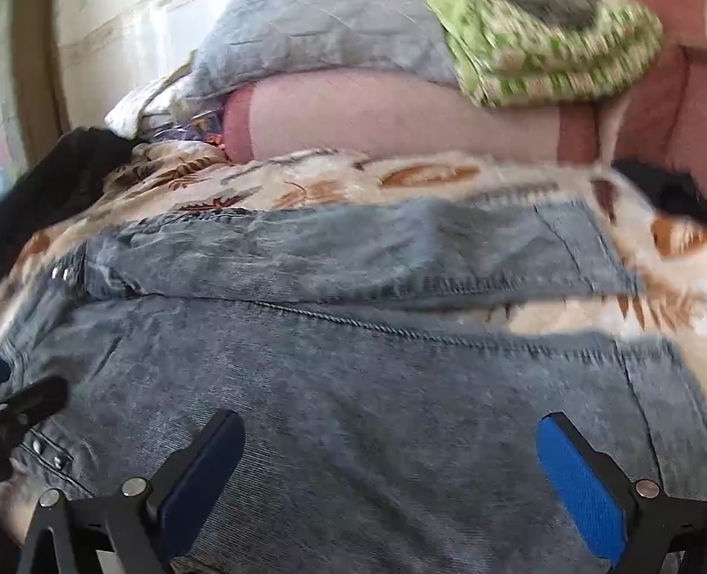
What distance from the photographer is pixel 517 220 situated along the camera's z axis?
12.81 inches

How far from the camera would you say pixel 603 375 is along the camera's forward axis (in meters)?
0.172

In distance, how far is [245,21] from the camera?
1.879 ft

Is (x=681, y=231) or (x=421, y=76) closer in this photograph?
(x=681, y=231)

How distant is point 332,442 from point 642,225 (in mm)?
442

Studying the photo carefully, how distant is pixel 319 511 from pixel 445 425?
0.261ft

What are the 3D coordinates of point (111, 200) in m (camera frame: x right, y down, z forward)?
(-0.489, -0.179, 0.572)

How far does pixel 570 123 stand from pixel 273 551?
74.4 cm

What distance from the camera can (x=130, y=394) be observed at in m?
0.197

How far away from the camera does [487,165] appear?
0.515 meters

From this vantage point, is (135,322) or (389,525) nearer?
(389,525)

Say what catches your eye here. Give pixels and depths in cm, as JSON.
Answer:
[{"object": "pants", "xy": [382, 410], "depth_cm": 18.4}]

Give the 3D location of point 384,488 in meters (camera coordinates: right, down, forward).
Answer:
(0.013, 0.095, 0.146)

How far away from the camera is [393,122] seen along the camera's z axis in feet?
1.976

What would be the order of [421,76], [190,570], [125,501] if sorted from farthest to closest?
[421,76], [190,570], [125,501]

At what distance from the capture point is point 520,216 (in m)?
0.336

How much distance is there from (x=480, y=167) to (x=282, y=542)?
539mm

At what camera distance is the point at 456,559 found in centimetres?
11.2
